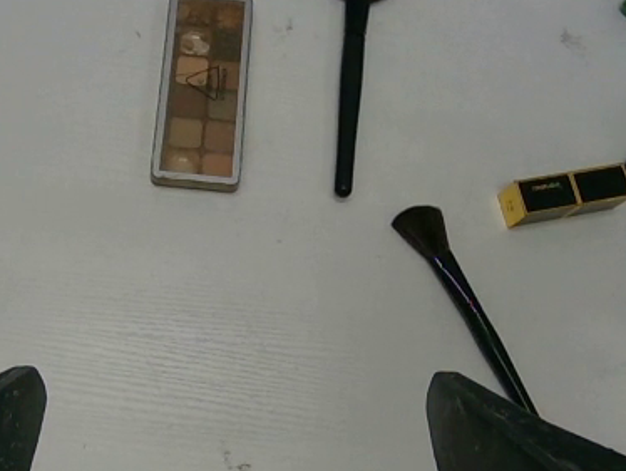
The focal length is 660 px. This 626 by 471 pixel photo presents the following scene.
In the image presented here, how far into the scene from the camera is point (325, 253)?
0.382 meters

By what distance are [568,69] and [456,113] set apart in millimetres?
87

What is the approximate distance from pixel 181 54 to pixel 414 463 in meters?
0.275

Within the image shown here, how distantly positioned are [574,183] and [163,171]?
242 millimetres

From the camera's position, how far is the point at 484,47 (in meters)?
0.450

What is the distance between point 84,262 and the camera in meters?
0.355

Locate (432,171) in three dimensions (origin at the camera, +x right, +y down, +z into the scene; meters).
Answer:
(0.072, -0.038, 0.413)

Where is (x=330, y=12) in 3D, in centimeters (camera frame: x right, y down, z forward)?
(1.0, -14.1, 43.8)

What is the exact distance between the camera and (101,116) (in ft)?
1.268

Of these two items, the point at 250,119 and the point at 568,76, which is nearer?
the point at 250,119

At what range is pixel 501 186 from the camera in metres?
0.418

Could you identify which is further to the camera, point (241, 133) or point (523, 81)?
point (523, 81)

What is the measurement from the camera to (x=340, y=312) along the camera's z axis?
372mm

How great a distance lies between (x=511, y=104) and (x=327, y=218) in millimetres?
147

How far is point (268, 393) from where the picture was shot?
349 millimetres

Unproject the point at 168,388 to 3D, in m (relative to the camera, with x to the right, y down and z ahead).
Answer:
(-0.078, 0.082, 0.341)

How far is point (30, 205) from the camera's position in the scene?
36.1 cm

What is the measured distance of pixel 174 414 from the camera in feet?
1.103

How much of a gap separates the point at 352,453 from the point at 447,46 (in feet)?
0.873

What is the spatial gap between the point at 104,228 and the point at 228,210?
7.1 centimetres

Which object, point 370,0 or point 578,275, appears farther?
point 370,0

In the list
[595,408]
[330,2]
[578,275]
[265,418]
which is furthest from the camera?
[330,2]

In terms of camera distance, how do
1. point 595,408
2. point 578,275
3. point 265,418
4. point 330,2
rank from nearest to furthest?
point 265,418, point 595,408, point 578,275, point 330,2
